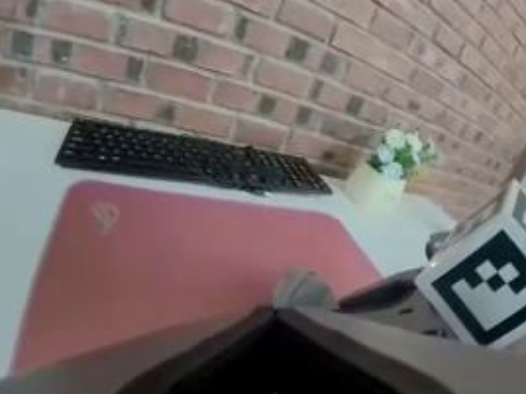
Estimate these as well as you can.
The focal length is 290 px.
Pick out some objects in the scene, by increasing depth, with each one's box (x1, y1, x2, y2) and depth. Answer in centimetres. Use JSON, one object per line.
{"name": "pink desk mat", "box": [12, 180, 379, 372], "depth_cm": 24.8}
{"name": "black keyboard", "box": [55, 118, 332, 194], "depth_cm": 36.9}
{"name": "potted white flower", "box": [343, 129, 440, 210], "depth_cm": 56.8}

